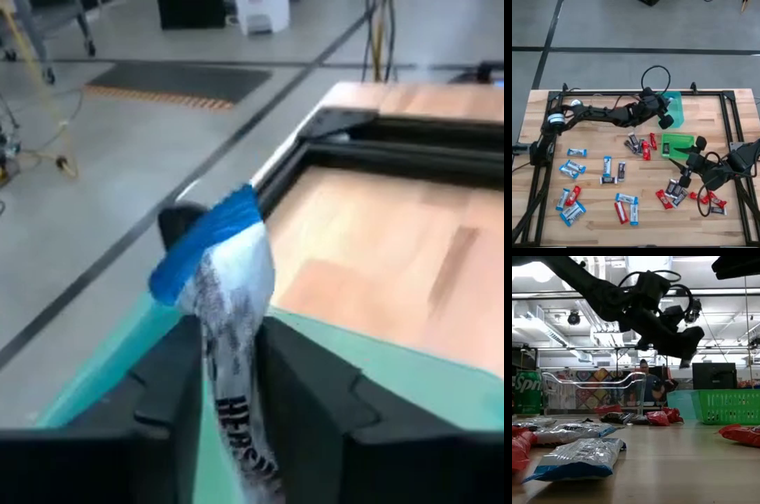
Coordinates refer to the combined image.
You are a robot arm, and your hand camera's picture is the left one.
Q: The teal bin at [409, 378]: lateral and vertical shift needed to align the TCP? Answer in a sentence.
A: Centering the claw on the teal bin at [409, 378] means moving it 0.088 meters to the right and 0.065 meters down.
Q: What move in the plane normal to the approach direction makes the tool tip face the blue-and-white wrapper at [237, 418] head-on? Answer in a sentence.
A: In the wrist camera view, aligning the jaws with the blue-and-white wrapper at [237, 418] takes a move of 0.001 meters to the right and 0.014 meters down.
Q: The distance from the gripper fingertips to the blue-and-white candy bar at [226, 286] is what? Answer in a sentence.
A: Measured at the fingertips, my distance to the blue-and-white candy bar at [226, 286] is 0.016 meters.
